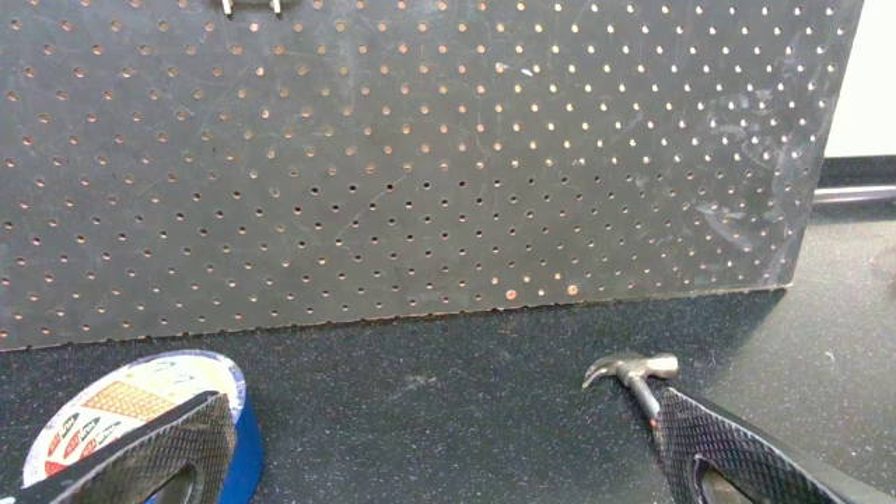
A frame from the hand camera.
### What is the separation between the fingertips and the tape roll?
21 centimetres

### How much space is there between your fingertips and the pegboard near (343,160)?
24 centimetres

